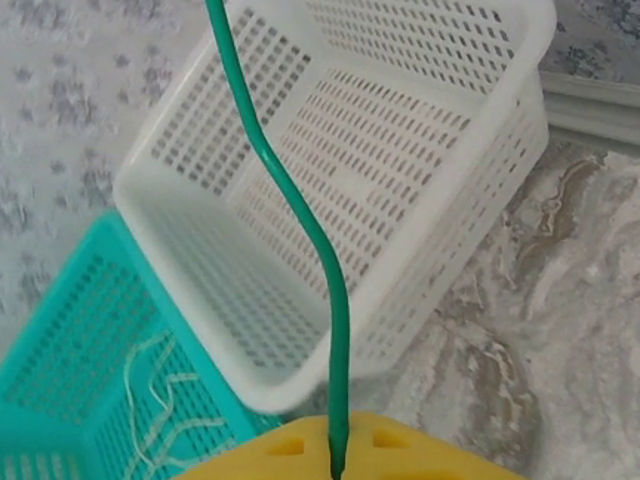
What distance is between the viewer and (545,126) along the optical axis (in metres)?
0.34

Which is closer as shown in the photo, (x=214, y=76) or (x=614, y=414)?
(x=614, y=414)

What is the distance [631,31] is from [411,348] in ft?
0.78

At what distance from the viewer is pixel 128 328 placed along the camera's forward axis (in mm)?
568

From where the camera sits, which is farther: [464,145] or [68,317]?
[68,317]

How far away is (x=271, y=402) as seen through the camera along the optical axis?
29.4cm

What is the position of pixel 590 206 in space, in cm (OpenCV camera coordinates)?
(15.7, -1.9, 33.2)

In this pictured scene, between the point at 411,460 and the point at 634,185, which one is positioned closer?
the point at 411,460

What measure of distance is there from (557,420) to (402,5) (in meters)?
0.28

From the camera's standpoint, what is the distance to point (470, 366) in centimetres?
34.4

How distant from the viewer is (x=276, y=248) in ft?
1.64

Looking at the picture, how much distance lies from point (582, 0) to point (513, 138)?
0.11 meters

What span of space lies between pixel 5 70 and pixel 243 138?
0.697 feet

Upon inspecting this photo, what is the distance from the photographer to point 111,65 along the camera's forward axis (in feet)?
1.76

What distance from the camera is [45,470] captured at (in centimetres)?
53.2

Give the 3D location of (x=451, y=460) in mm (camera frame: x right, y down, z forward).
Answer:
(17, 28, 74)

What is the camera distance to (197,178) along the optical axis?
0.56 m
